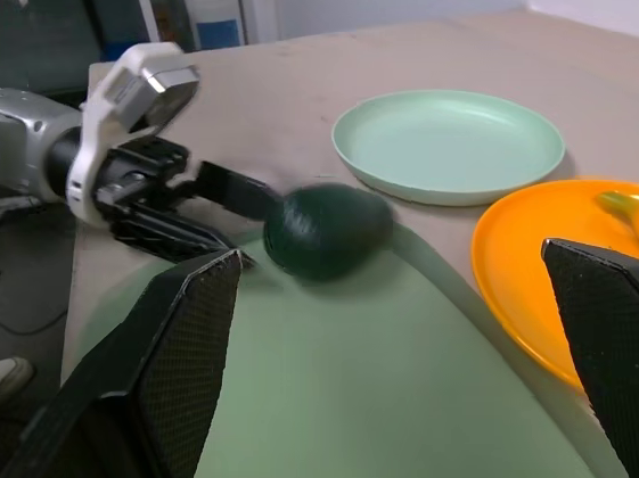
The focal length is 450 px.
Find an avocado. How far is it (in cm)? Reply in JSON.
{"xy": [325, 229], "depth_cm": 25.0}
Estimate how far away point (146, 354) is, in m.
0.061
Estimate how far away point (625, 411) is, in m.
0.072
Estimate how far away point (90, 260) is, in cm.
29.7
